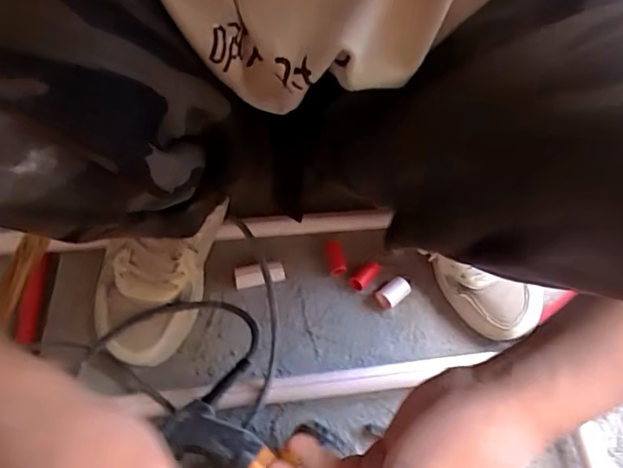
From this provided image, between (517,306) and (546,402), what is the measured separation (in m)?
0.334

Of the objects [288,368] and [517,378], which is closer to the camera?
[517,378]

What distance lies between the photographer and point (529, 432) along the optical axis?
0.811ft

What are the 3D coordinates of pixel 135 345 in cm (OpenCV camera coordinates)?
(-17.9, 11.3, 53.1)

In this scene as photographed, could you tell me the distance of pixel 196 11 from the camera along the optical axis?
237 millimetres

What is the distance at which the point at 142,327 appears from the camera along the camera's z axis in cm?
53.8

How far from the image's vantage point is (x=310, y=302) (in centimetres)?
61.9

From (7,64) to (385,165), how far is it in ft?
0.794

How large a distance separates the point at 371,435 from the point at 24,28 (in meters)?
0.495

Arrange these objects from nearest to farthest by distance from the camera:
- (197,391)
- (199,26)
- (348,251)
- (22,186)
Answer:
(22,186), (199,26), (197,391), (348,251)

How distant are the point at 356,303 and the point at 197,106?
1.336 feet

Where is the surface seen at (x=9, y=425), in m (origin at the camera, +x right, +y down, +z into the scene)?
(-0.135, 0.086, 0.234)

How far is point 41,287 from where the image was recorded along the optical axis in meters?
0.619

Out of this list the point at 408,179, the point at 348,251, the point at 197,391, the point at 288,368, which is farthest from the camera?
the point at 348,251

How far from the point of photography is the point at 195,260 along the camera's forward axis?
1.846 feet

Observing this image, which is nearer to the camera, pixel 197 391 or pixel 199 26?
pixel 199 26

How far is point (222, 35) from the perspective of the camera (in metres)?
0.252

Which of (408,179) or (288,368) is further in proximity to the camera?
(288,368)

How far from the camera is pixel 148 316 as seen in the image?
539 mm

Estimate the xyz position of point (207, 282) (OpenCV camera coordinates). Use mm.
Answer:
(-123, 58, 615)

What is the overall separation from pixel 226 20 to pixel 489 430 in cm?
23.0

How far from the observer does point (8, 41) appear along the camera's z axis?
17.2 cm

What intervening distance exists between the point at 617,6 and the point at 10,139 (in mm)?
222
